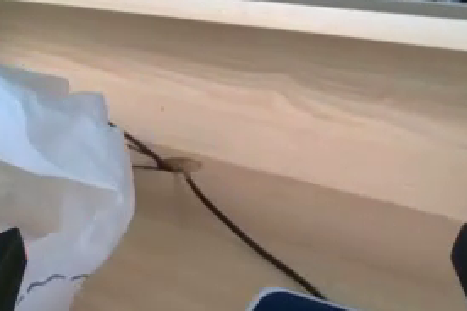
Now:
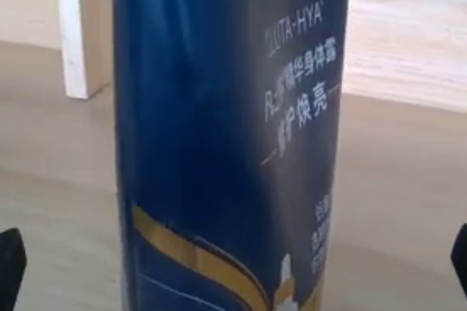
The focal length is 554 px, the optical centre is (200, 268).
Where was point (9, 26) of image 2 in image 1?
[375, 184]
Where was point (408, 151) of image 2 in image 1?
out of view
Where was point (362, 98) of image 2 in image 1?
out of view
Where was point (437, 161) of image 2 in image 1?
out of view
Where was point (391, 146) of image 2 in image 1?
out of view
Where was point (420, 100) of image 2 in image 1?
out of view
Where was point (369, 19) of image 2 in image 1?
out of view
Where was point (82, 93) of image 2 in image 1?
out of view
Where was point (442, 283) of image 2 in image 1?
out of view
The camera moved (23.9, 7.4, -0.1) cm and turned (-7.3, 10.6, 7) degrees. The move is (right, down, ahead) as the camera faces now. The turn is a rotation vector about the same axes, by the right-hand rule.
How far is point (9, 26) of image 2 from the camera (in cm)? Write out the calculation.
Match in image 1: (375, 184)
Lens distortion: small
With the camera's turn undone = (375, 184) rotated by (7.3, -10.6, -7) degrees = (255, 100)
Parallax in x = 255 - 9 = 246 px
Pixels from centre = 255 - 200 = 55 px
Depth = (focal length × move right - pixels from centre × move ahead) / parallax = (554 × 23.9 - 55 × (-0.1)) / 246 = (13240.6 - (-5.5)) / 246 = 13246.1 / 246 = 53.8 cm
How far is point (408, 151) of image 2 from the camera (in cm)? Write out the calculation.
Match in image 1: out of view, so can't triangulate
Depth ≈ 37.9 cm
